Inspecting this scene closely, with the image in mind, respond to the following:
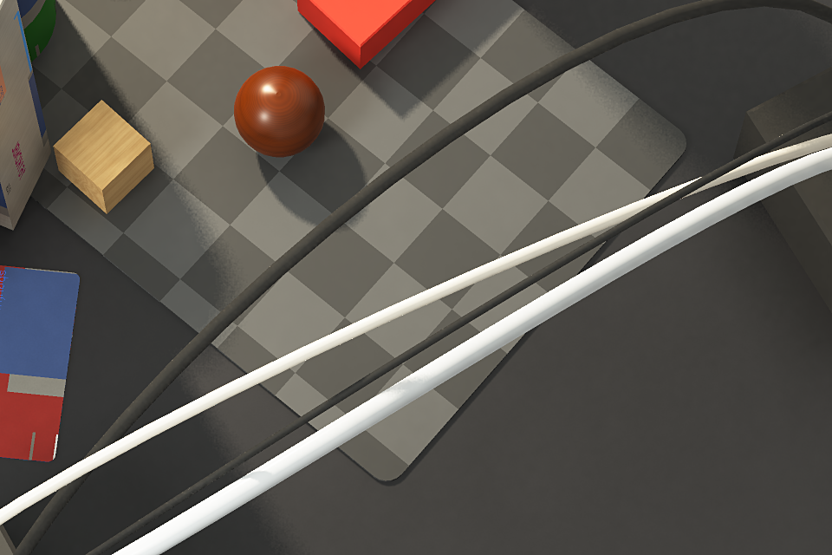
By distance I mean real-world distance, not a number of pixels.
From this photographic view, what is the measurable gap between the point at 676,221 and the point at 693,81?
0.670 ft

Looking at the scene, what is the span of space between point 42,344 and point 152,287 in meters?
0.054

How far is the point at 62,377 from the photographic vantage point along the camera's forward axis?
4.925ft

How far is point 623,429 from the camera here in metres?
1.499

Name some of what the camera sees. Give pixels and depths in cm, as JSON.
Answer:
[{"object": "block", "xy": [104, 156], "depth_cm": 150.2}]

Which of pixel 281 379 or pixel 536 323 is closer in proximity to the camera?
pixel 536 323

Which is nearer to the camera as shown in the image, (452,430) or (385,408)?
(385,408)

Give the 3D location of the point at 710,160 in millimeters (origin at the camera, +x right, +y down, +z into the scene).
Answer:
(130, -52, 1540)

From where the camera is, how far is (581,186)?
153.3 cm

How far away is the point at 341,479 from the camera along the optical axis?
1.489 m

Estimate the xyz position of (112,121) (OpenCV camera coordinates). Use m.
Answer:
(-0.131, -0.067, 1.508)

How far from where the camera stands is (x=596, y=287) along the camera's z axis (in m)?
1.333

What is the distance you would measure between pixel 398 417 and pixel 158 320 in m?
0.113

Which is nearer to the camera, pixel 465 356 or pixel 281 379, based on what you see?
pixel 465 356

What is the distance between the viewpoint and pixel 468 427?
1.498m

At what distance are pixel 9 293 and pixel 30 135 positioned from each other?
0.243ft

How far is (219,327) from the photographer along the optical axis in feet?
4.227

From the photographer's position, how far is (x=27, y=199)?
152.4 cm
